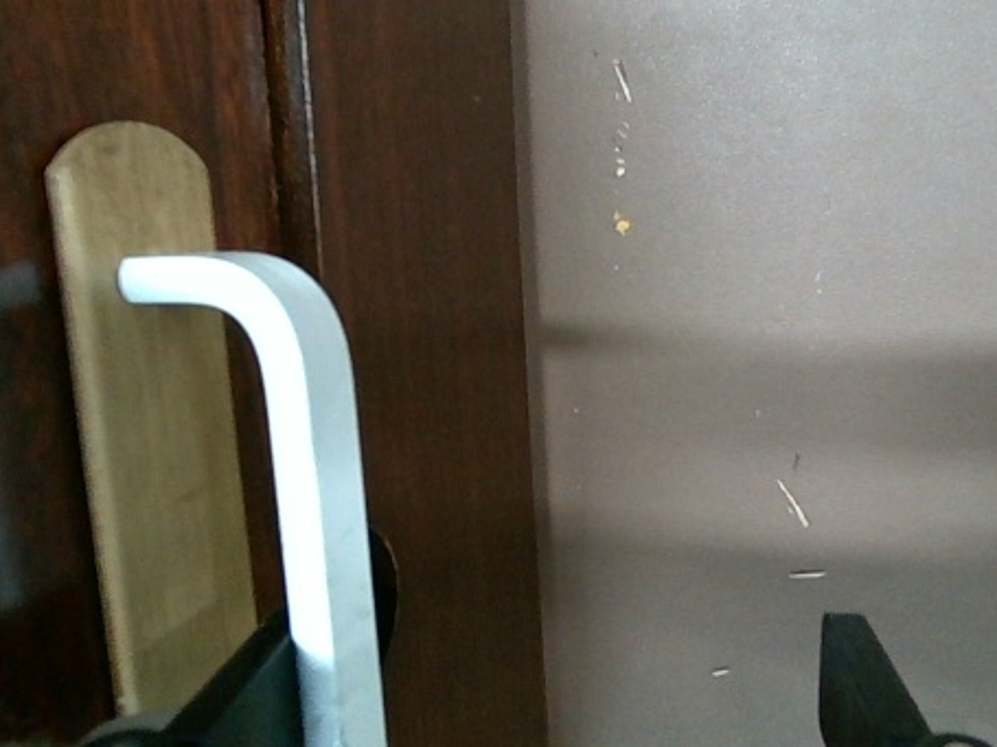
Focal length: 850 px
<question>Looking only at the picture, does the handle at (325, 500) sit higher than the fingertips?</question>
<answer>Yes</answer>
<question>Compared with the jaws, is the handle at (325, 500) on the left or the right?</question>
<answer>Left</answer>
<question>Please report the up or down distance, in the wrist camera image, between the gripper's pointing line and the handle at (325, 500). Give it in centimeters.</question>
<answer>Up by 3.6 centimeters</answer>
